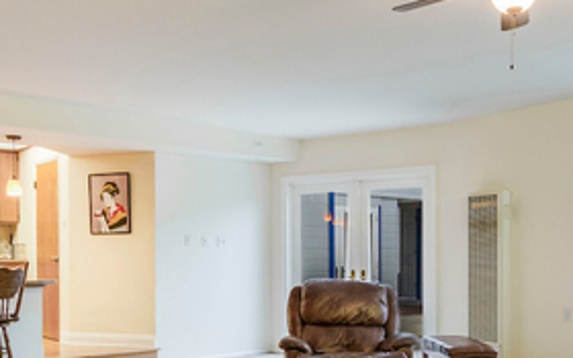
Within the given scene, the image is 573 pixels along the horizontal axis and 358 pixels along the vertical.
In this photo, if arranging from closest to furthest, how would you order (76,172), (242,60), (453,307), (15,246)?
(242,60)
(453,307)
(76,172)
(15,246)

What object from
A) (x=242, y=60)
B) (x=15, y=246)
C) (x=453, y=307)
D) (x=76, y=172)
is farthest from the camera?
(x=15, y=246)

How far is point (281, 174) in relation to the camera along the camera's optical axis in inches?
319

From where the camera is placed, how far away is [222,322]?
755cm

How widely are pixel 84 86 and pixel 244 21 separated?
7.04 feet

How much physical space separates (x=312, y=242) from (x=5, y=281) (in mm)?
3411

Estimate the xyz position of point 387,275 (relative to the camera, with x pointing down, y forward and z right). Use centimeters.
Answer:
(104, 717, 109)

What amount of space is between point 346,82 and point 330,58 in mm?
665

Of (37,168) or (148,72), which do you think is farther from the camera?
(37,168)

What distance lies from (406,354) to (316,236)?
335 cm

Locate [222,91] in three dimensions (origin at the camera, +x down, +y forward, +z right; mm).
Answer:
(-695, 5751, -506)

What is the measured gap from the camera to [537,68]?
4833 mm

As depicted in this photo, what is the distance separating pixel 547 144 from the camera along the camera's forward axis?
5.91 meters

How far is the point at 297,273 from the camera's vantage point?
794 centimetres

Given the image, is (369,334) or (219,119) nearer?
(369,334)

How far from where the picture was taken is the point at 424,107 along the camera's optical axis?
20.1 feet

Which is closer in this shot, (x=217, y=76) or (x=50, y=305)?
(x=217, y=76)

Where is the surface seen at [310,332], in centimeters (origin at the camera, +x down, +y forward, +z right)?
(115, 499, 18)

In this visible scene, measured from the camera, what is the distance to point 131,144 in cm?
682

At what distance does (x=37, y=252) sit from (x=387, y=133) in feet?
14.7

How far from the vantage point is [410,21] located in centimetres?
396

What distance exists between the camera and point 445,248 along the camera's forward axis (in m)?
6.64

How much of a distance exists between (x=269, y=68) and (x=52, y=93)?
2026 mm
